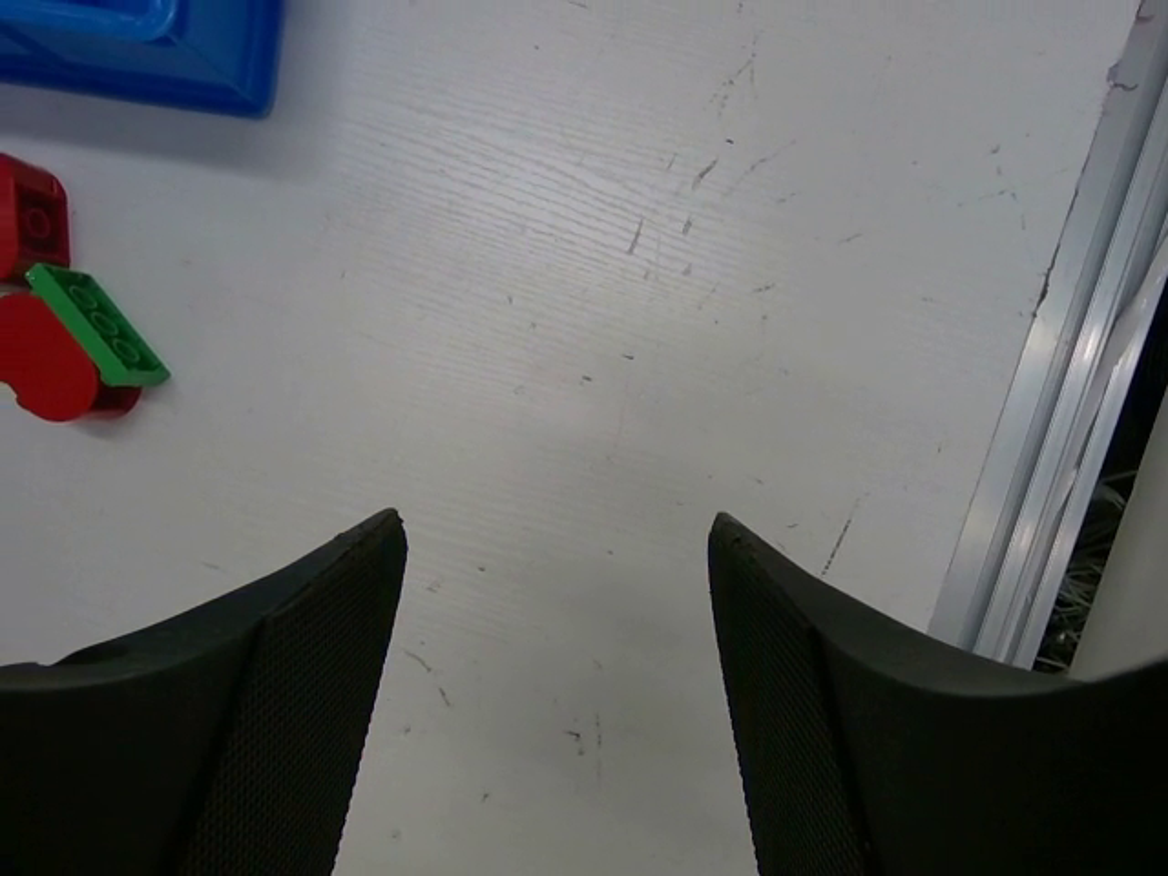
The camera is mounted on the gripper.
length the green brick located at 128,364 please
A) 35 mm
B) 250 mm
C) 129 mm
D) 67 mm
D
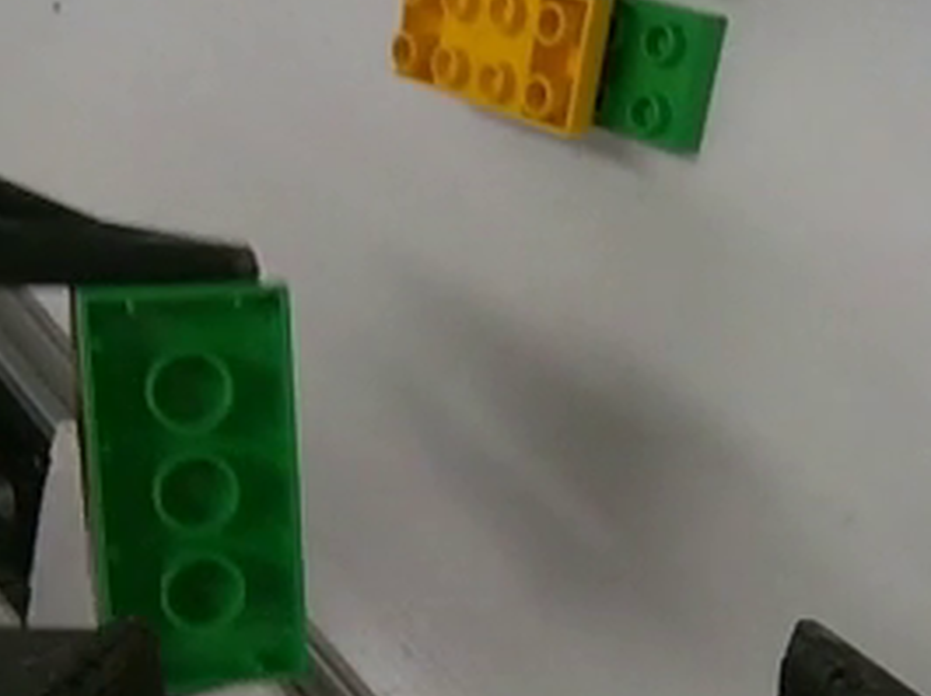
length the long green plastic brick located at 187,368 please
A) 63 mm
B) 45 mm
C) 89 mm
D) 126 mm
A
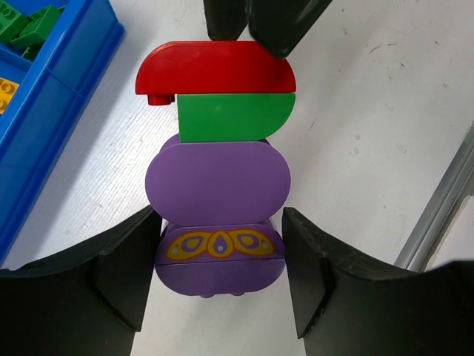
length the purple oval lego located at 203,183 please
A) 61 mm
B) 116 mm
A
